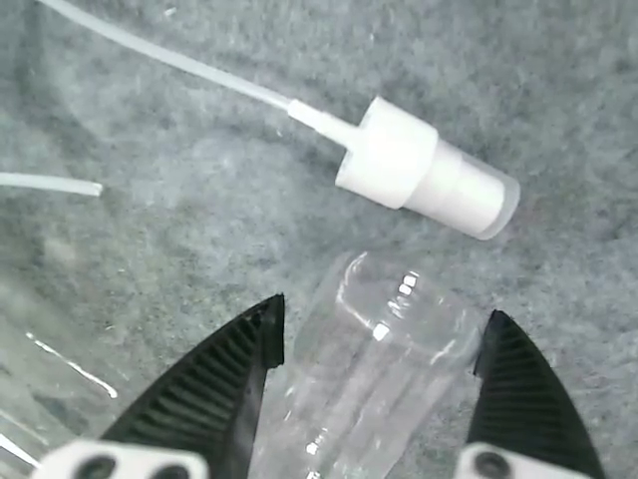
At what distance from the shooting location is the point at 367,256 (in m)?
0.134

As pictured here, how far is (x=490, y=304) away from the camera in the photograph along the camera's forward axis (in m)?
0.138

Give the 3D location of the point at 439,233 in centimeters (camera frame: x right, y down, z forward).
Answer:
(3.2, -0.2, 13.0)

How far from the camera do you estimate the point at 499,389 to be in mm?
95

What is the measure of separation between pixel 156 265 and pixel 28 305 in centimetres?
4.6

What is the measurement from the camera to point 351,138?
0.105m

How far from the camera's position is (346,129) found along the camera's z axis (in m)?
0.107

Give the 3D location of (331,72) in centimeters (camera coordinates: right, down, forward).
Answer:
(0.1, -4.3, 11.5)

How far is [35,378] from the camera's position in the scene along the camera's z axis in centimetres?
15.6

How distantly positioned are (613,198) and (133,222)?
0.136 m

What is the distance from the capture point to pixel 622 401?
14.8 cm

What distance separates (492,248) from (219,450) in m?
0.091

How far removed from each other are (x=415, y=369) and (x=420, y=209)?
0.202ft

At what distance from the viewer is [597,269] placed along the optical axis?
13.1 cm

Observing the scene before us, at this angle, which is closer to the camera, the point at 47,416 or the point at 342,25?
the point at 342,25

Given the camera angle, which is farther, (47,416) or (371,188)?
(47,416)
